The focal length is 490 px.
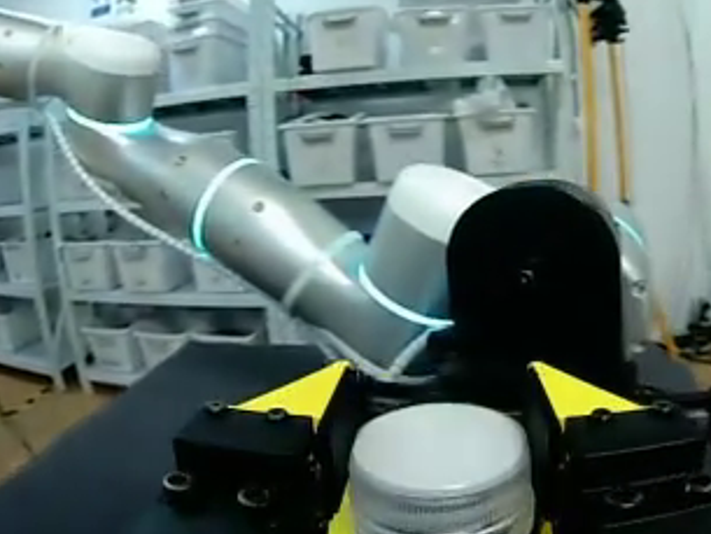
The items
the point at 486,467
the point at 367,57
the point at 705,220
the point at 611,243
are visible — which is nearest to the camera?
the point at 486,467

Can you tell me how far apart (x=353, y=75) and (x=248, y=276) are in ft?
4.803

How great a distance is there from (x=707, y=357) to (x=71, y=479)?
2.374 m

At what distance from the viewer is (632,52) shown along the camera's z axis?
5.953 ft

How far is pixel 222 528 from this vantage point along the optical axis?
0.223 feet

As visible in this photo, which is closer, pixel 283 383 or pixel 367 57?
pixel 283 383

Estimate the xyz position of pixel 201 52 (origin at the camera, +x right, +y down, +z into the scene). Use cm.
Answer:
(-62.3, -79.4, 170.4)

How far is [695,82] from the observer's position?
177.0 centimetres

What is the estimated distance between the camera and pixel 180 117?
1.949 m

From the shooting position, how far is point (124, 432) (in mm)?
440

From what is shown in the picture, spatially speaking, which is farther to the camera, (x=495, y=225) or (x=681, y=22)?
(x=681, y=22)

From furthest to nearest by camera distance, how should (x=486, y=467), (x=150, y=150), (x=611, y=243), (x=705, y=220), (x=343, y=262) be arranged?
(x=705, y=220), (x=150, y=150), (x=343, y=262), (x=611, y=243), (x=486, y=467)

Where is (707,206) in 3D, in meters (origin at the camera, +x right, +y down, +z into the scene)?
(1.644, -0.249, 1.871)

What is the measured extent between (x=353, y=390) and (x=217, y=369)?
540mm

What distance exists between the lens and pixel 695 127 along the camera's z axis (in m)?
1.812

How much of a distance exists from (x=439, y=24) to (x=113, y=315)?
1829 millimetres

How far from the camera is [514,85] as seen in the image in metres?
1.869

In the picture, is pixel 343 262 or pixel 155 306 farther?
pixel 155 306

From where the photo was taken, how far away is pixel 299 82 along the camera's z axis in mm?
1719

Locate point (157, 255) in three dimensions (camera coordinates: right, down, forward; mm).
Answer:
(-769, -27, 1794)

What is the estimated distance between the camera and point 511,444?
87 millimetres

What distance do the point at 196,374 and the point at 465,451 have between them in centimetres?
57.1

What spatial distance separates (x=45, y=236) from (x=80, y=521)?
6.949 ft
